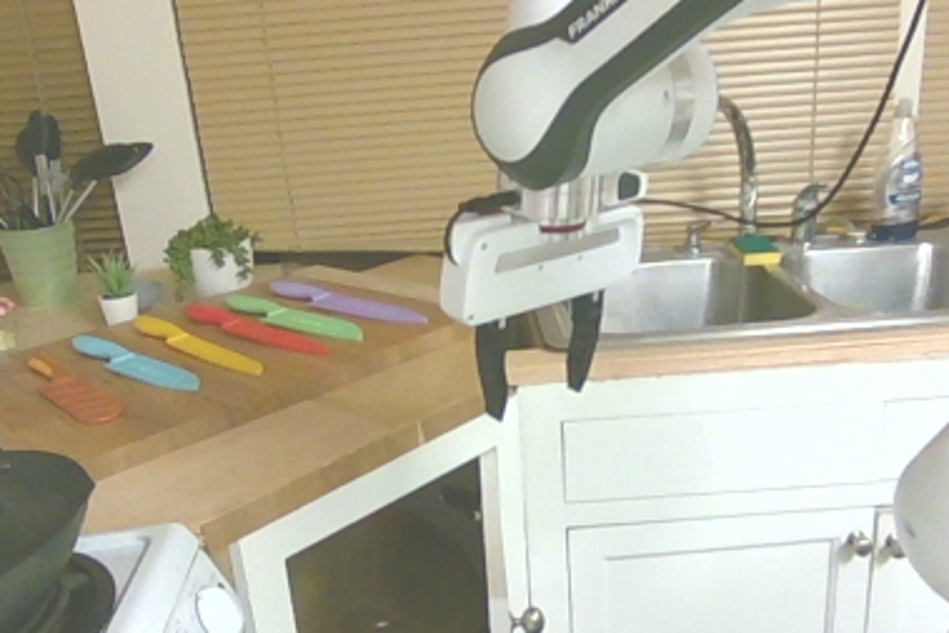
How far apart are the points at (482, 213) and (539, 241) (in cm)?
5.5
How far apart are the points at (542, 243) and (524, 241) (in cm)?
2.2
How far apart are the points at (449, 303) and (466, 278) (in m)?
0.029
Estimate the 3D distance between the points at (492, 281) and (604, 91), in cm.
22.3
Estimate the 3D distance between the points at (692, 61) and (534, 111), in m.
0.136
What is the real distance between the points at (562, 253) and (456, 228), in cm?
10.6
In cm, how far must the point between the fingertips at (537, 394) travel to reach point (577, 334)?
6.4
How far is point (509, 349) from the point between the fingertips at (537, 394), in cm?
7.4
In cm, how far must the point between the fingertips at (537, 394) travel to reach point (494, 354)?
8.1
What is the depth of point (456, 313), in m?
0.778
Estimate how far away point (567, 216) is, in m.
0.773
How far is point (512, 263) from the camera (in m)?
0.789
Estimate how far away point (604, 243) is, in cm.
84.7
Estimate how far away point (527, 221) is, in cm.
78.3
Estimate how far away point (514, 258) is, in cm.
78.9
